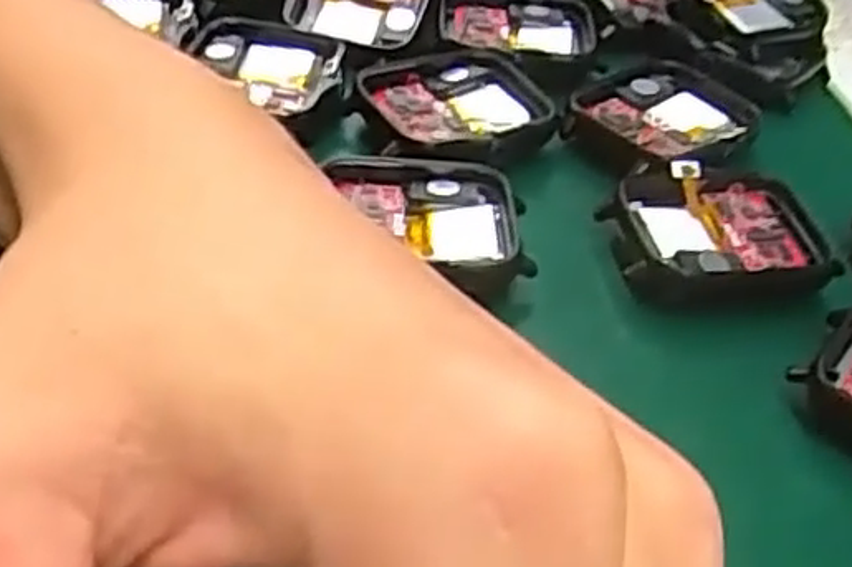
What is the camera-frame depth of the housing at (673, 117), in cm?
26.3
